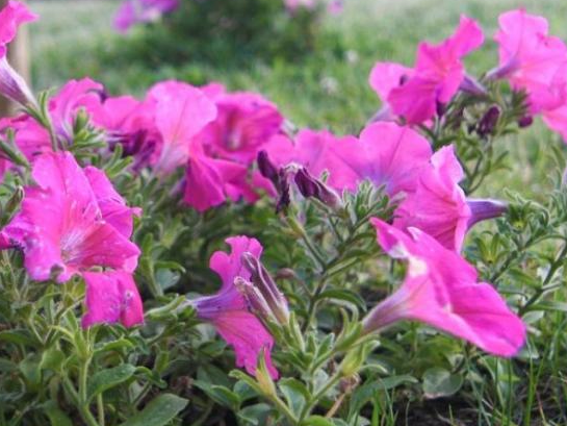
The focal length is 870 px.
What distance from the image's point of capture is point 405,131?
3.59 ft

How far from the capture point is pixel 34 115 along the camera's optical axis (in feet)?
3.52

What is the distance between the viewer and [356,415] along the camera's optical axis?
103 centimetres

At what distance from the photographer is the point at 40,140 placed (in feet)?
3.71

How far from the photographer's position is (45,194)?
33.1 inches

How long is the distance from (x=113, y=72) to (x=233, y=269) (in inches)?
109

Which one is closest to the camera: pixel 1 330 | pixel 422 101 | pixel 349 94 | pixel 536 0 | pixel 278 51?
pixel 1 330

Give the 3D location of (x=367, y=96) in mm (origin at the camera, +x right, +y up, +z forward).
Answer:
(262, 375, 2846)

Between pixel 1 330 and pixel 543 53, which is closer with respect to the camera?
pixel 1 330

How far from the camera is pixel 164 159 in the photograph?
1.19 m

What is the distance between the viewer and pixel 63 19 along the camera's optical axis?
572 cm

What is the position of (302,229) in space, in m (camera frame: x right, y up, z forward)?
(0.02, -0.02, 1.05)

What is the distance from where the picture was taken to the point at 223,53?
12.1 ft

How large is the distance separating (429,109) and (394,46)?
260 centimetres

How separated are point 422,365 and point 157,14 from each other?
302 centimetres

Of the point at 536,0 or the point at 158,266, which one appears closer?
the point at 158,266

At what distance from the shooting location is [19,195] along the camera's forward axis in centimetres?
96

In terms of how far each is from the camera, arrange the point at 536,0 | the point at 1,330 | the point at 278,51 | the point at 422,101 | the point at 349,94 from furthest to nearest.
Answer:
the point at 536,0
the point at 278,51
the point at 349,94
the point at 422,101
the point at 1,330

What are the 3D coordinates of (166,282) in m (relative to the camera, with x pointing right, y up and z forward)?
(-0.16, -0.09, 1.16)

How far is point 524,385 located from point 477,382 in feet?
0.35

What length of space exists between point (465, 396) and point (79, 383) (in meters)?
0.56

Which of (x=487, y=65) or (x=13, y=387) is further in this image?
(x=487, y=65)

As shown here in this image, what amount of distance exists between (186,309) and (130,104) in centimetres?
37
